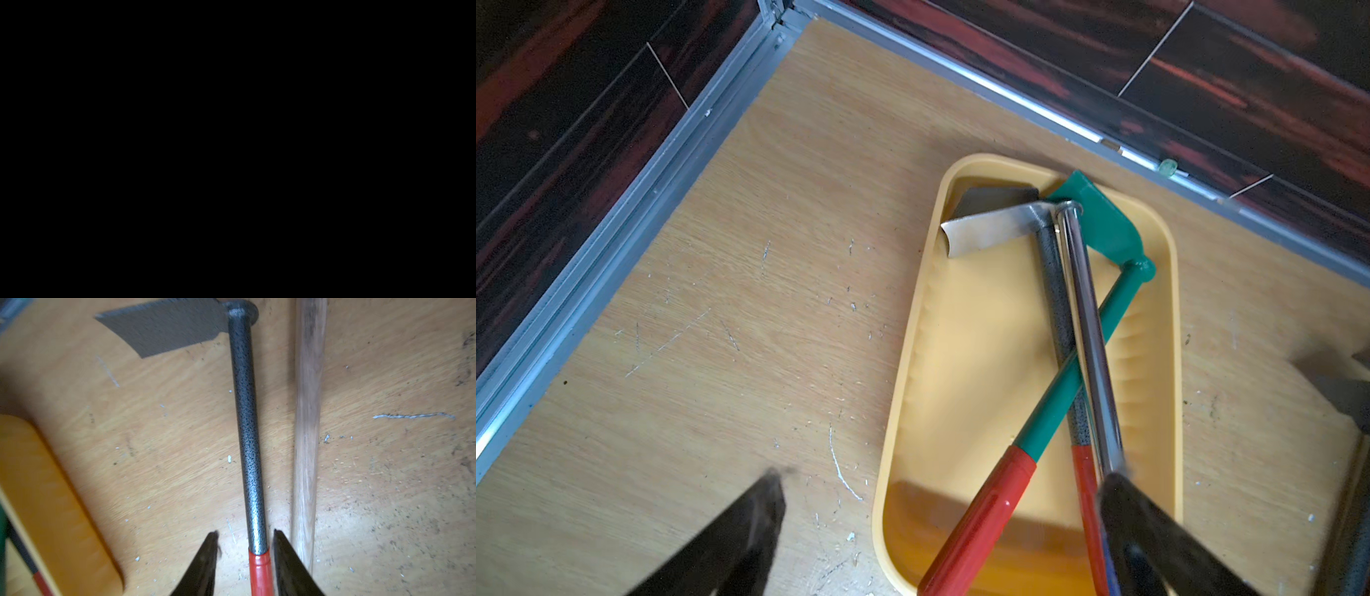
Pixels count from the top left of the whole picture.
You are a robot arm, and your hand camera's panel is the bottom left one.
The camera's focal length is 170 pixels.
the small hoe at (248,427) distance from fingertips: 0.098 m
